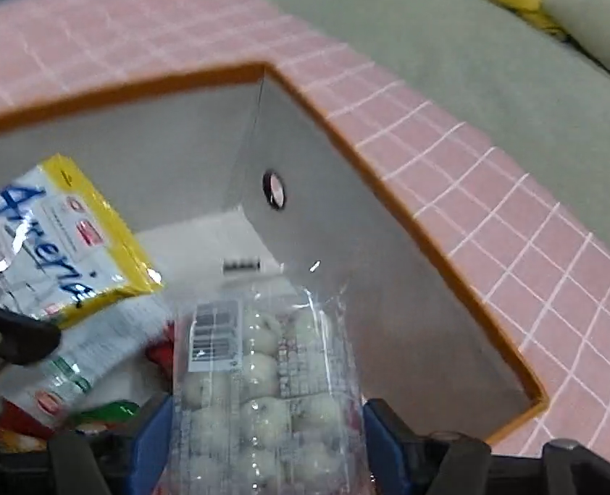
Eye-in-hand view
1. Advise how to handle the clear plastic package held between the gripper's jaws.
Grip it gently from both sides so that the thin plastic and the round pieces inside aren't crushed.
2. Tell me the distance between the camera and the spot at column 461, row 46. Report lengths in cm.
Approx. 60.1 cm
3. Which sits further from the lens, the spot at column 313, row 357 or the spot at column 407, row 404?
The spot at column 407, row 404
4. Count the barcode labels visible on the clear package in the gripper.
One
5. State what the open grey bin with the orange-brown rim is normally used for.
It is normally used for storing and carrying loose items.
